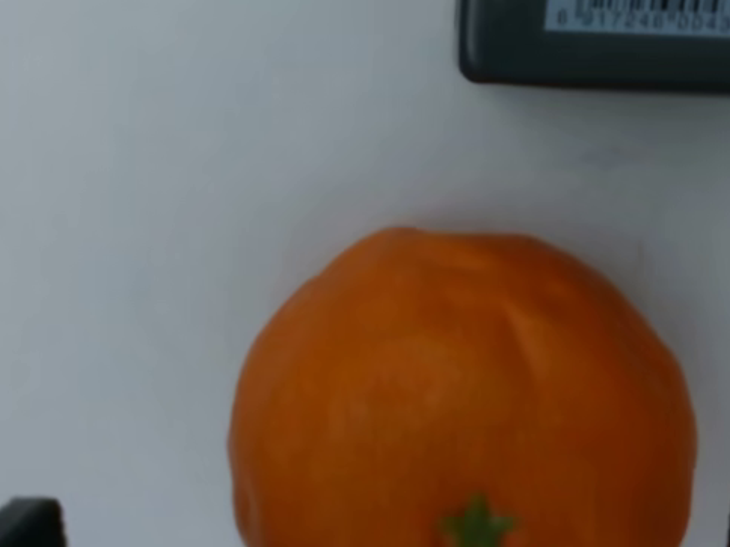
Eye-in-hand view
Reading the objects left to right like words in a sentence, does the orange at pixel 459,437 come before or after the dark grey bottle at pixel 640,15?
=> before
Hauling the orange at pixel 459,437 over to the dark grey bottle at pixel 640,15, which side of the orange at pixel 459,437 is the trailing side, left or right?
=> left
